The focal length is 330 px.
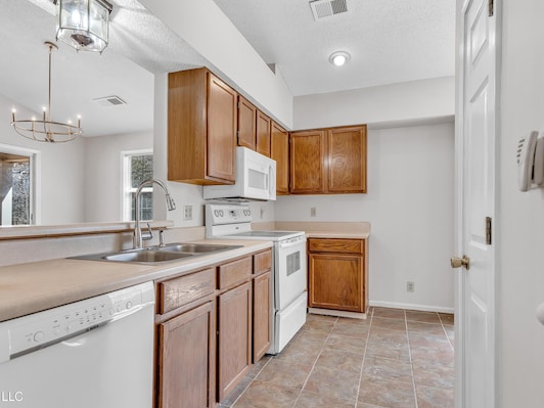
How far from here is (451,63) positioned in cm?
328

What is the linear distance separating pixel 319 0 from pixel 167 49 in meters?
1.27

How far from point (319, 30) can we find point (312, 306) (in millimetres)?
2753

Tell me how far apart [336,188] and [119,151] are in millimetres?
3679

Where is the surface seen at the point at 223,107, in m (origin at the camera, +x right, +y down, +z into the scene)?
(-0.38, -0.74, 2.50)

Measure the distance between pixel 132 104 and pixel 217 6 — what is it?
2503 millimetres

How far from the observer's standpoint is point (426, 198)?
3788 mm

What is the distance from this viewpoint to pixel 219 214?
9.39 ft

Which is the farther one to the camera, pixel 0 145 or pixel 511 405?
pixel 0 145

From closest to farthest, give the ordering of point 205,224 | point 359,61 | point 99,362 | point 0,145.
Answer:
1. point 99,362
2. point 205,224
3. point 359,61
4. point 0,145

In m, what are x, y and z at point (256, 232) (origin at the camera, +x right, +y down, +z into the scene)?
(-0.16, 0.28, 3.29)

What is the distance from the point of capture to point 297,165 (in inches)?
159

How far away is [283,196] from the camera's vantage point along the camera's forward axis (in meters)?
4.33

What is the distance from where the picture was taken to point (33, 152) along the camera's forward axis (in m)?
4.55

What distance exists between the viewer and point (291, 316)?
2864mm

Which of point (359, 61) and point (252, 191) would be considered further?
point (359, 61)

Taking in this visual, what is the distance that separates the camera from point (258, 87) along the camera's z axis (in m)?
2.99

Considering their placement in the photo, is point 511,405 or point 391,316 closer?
point 511,405

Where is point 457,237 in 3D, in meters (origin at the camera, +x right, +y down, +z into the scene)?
(0.93, 0.17, 1.68)

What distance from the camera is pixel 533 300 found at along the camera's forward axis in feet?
2.38

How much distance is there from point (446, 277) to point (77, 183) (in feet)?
18.1

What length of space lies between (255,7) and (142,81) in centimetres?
182

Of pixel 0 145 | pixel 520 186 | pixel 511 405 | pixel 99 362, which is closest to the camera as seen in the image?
pixel 520 186
